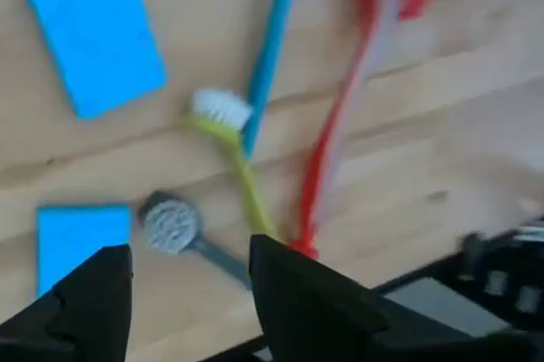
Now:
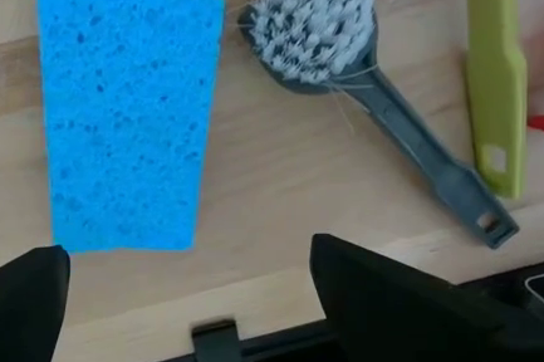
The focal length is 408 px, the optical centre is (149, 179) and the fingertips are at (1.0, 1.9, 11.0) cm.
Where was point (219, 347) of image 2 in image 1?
out of view
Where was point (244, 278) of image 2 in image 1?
[152, 342]
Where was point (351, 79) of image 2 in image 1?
[191, 246]
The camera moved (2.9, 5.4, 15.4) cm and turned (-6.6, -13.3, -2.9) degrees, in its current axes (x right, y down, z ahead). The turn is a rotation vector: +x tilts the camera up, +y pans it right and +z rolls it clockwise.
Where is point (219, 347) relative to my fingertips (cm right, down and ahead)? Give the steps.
Same point in image 1: out of view, so can't triangulate
Depth ≈ 22.9 cm
Right of the camera = (x - centre x) · depth / focal length = (219 - 149) · 22.9 / 408 = 3.9 cm
Down from the camera = (y - centre y) · depth / focal length = (347 - 179) · 22.9 / 408 = 9.4 cm
From the fingertips = (right, down, depth) - fingertips = (3.9, 9.4, 22.9) - (1.0, 1.9, 11.0) = (2.9, 7.5, 11.9) cm
Would the fingertips close on that exact spot? no
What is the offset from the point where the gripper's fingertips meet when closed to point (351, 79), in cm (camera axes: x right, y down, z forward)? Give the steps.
Same point in image 1: (191, 246)
Lens distortion: small
With the camera's turn undone = (191, 246) rotated by (6.6, 13.3, 2.9) degrees = (287, 205)
Parallax in y = 205 - 79 = 126 px
Pixels from centre = 205 - 179 = 26 px
Depth = (focal length · move down - pixels from centre · move ahead) / parallax = (408 · 5.4 - 26 · 15.4) / 126 = (2203.2 - 400.4) / 126 = 1802.8 / 126 = 14.3 cm
Right of the camera = (x - centre x) · depth / focal length = (351 - 149) · 14.3 / 408 = 7.1 cm
Down from the camera = (y - centre y) · depth / focal length = (79 - 179) · 14.3 / 408 = -3.5 cm
From the fingertips = (right, down, depth) - fingertips = (7.1, -3.5, 14.3) - (1.0, 1.9, 11.0) = (6.1, -5.4, 3.3) cm
Would the fingertips close on that exact spot? no
